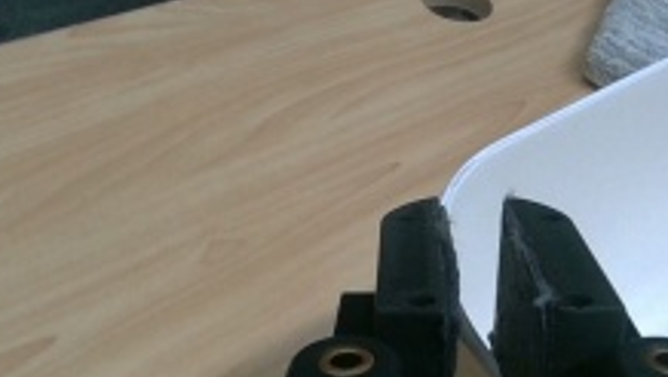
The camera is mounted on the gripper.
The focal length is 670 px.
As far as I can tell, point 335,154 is 13.6 in from the camera.
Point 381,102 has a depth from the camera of 14.9 in.
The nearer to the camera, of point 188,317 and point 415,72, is point 188,317.
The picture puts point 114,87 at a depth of 14.7 in.
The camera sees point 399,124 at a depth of 14.4 in.
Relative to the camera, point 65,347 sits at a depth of 10.3 in.
